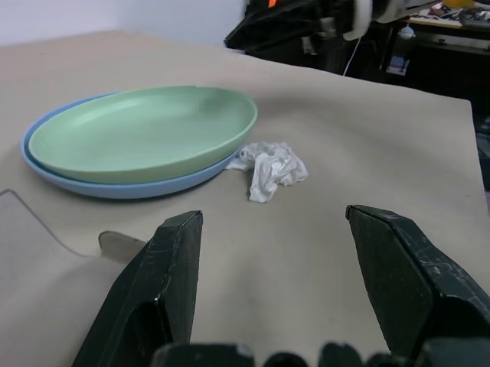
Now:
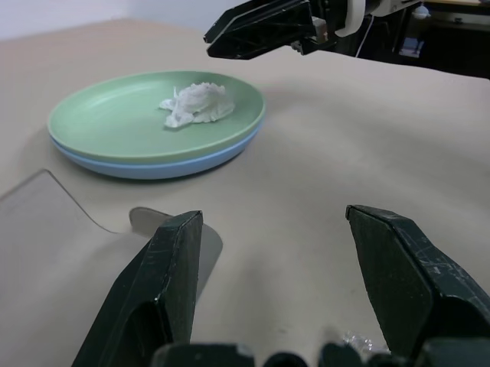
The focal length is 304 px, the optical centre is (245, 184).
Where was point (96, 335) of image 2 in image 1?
on the gripper
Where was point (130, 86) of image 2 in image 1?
[114, 99]
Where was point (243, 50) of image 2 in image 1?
moved
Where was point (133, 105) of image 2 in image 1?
[116, 118]
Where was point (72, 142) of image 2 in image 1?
[47, 157]
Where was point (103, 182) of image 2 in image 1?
[79, 200]
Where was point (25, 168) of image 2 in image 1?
out of view
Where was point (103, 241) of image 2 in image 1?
[73, 268]
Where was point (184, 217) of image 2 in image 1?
on the gripper
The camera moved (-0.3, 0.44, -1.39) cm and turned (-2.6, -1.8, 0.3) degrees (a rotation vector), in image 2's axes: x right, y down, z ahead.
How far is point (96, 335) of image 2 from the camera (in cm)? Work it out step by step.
In image 1: it moves with the camera, so can't triangulate
Depth ≈ 5.6 cm
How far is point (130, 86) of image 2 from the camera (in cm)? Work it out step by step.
In image 1: (114, 99)
Lens distortion: small
Without the rotation = (114, 99) rotated by (2.6, 1.8, -0.3) degrees = (123, 86)
Disparity in x = 123 - 130 = -7 px, too small to triangulate
Depth ≈ 35.3 cm
